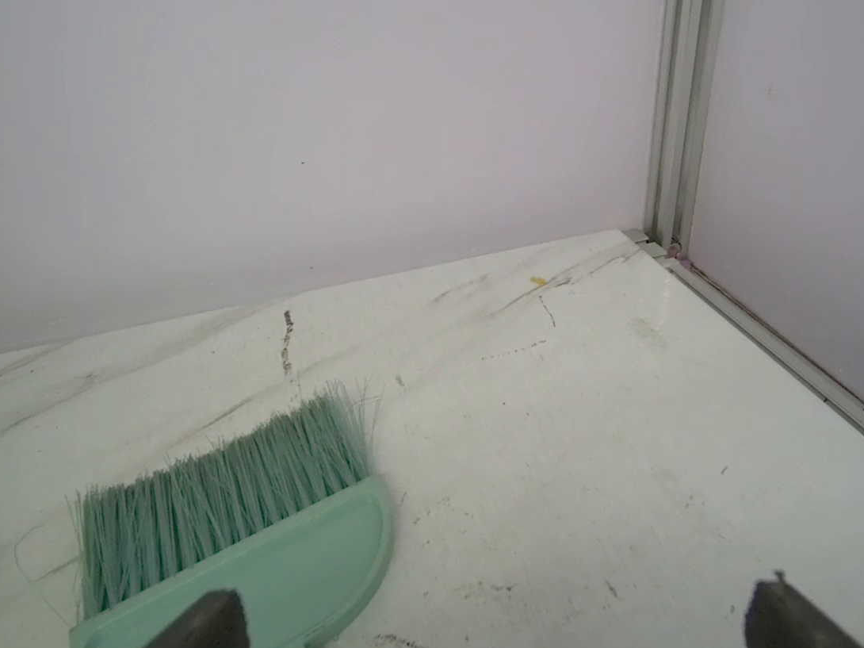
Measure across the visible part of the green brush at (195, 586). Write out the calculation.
Actual span ~ 12.1 cm
Opposite edges: (82, 581), (370, 596)
Apparent span = sqrt((370 - 82)**2 + (596 - 581)**2) = 288 px
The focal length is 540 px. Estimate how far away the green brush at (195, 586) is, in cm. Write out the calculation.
Depth = focal length * actual span / apparent span = 540 * 12.1 / 288 = 22.7 cm
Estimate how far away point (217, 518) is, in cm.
24.0
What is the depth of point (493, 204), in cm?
44.9
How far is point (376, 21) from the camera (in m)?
0.362
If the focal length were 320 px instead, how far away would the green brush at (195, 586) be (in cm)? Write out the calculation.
Depth = focal length * actual span / apparent span = 320 * 12.1 / 288 = 13.4 cm
